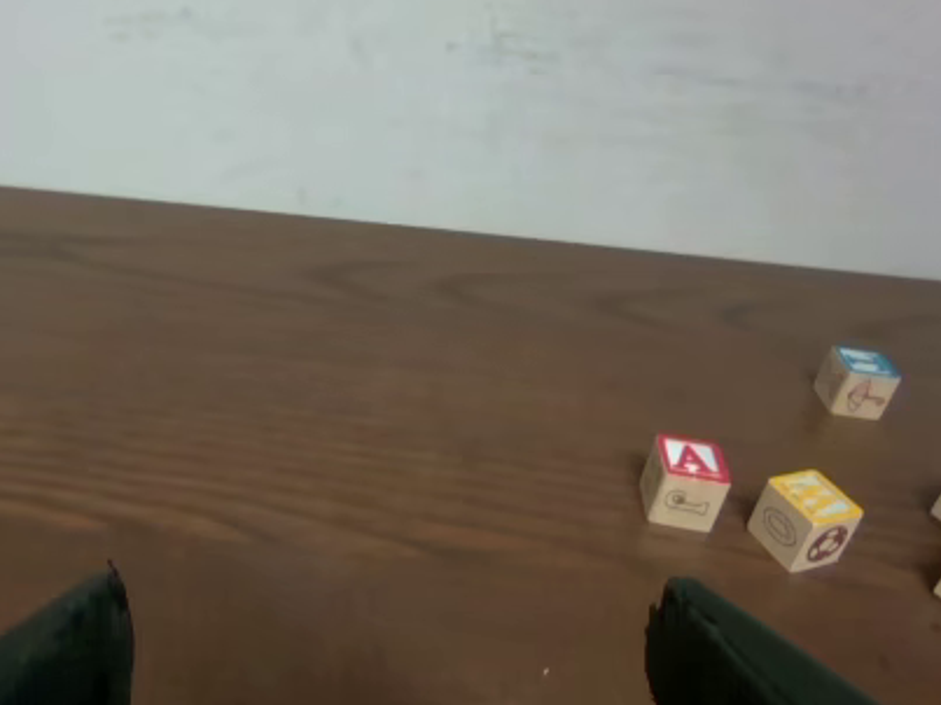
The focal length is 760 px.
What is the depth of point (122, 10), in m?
0.532
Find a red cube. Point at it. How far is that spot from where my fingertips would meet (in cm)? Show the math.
Where the fingertips would meet: pixel (385, 615), depth ≈ 9.5 cm
Red cube: pixel (689, 482), depth ≈ 33.6 cm
Forward = object depth − fingertip depth = 33.6 − 9.5 = 24.1 cm
Right of the fingertips ≈ 13.3 cm
Down from the fingertips ≈ 2.6 cm
Total distance = √(forward² + right² + down²) = √(24.1² + 13.3² + 2.6²) = 27.6 cm
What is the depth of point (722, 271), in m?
0.599
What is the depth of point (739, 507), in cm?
36.7
